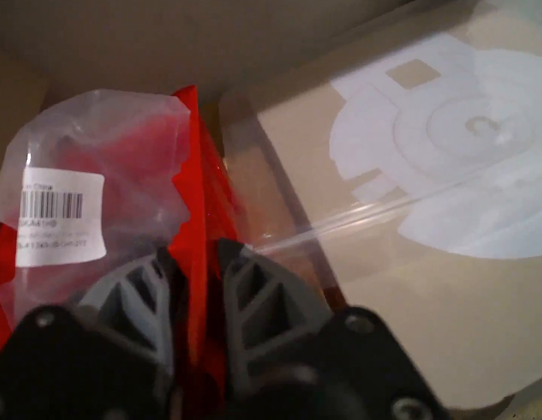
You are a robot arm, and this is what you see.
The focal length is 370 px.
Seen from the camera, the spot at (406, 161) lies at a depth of 16.7 centimeters.
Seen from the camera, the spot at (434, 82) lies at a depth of 19.5 centimeters.
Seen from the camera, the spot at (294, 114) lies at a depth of 21.2 centimeters.
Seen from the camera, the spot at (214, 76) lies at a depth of 33.5 centimeters.
